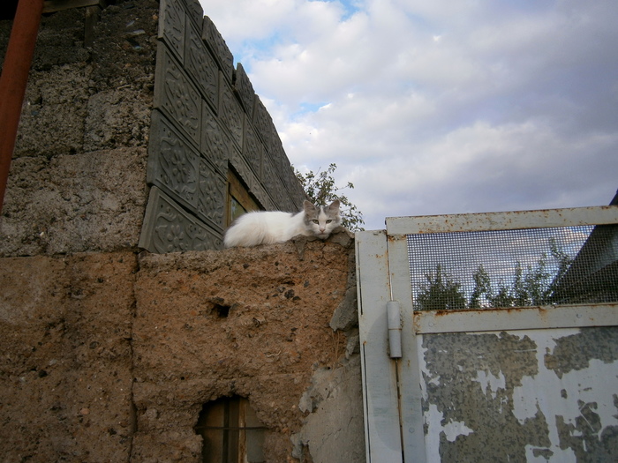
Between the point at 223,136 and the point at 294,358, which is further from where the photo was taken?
the point at 223,136

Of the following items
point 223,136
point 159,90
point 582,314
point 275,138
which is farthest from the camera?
point 275,138

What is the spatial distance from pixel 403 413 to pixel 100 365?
64.0 inches

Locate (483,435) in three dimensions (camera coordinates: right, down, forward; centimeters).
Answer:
(72, 85, 198)

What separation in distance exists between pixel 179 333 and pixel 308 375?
73cm

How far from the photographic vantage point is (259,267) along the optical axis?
259 cm

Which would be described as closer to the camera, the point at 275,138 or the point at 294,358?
the point at 294,358

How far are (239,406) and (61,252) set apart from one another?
1.38 meters

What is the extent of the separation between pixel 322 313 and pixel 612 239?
1400 millimetres

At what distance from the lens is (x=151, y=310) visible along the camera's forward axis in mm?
2619

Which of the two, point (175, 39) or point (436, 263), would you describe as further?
point (175, 39)

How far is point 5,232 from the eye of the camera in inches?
115

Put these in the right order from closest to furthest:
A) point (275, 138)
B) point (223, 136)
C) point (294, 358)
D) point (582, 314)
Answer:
1. point (582, 314)
2. point (294, 358)
3. point (223, 136)
4. point (275, 138)

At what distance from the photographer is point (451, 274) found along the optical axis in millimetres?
2227

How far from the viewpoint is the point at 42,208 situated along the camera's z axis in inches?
115

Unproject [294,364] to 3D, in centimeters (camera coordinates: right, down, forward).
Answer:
(-7, 68, 243)

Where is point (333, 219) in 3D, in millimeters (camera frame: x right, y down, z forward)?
(153, -78, 3008)

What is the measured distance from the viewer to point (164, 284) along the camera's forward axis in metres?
2.64

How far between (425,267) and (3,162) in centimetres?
214

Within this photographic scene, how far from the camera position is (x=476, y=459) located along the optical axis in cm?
196

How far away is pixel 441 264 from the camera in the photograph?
2246 mm

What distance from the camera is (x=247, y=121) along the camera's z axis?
16.9ft

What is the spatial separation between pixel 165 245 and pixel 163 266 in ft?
0.93
